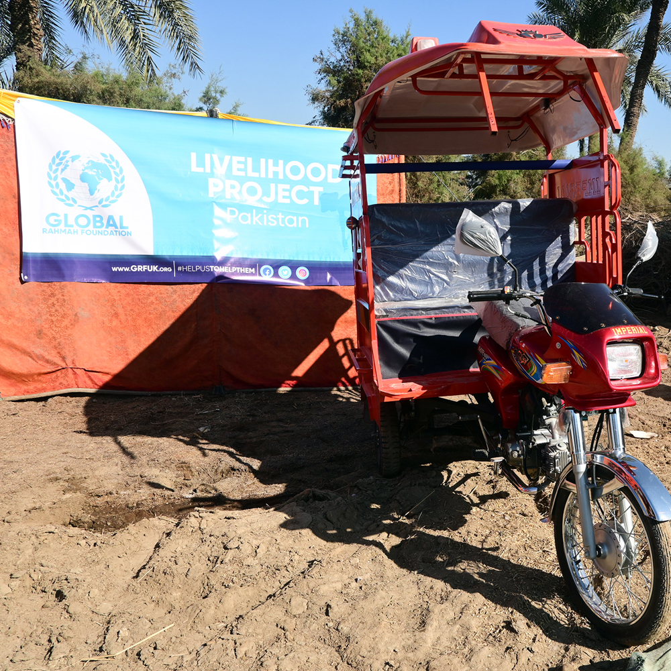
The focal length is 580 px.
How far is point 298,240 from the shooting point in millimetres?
7191

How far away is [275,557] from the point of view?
327 centimetres

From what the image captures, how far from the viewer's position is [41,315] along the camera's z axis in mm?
6746

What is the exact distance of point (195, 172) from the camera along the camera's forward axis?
692 cm

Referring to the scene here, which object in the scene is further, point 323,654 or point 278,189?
point 278,189

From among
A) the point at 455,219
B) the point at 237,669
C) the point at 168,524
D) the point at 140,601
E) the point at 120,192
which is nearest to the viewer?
the point at 237,669

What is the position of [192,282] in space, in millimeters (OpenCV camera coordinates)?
(-1745, -642, 7016)

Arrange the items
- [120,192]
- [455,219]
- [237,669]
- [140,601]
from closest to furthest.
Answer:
[237,669] → [140,601] → [455,219] → [120,192]

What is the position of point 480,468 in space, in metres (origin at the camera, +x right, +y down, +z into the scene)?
(1.09, 1.00, 4.33)

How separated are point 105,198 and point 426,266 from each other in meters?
4.01

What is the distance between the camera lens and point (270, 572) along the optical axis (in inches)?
124

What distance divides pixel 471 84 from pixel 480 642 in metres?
3.96

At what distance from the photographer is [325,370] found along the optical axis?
7.46m

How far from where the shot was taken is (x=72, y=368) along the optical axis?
6949 millimetres

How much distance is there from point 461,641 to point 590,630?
22.7 inches

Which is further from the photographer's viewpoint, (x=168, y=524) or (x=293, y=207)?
(x=293, y=207)

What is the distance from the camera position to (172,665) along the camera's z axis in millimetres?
2484

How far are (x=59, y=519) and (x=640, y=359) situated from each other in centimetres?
378

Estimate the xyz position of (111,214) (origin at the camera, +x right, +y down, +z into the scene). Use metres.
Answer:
(-2.61, -1.42, 6.73)

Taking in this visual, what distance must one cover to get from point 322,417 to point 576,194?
3350 mm

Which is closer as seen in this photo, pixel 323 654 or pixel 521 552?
pixel 323 654

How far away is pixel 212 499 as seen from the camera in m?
4.38

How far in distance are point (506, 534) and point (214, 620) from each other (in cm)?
171
